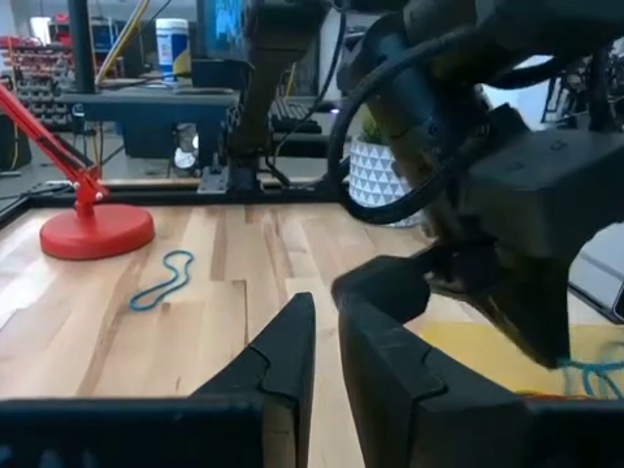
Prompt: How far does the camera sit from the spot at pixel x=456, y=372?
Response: about 6.6 centimetres

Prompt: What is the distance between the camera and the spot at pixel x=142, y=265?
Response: about 48.1 centimetres

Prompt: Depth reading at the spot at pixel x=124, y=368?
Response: about 32.8 centimetres

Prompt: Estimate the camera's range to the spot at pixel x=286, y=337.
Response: about 7.8 centimetres

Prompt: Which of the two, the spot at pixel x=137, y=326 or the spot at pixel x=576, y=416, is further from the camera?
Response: the spot at pixel x=137, y=326

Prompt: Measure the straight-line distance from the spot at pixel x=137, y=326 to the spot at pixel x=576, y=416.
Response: about 39.6 centimetres

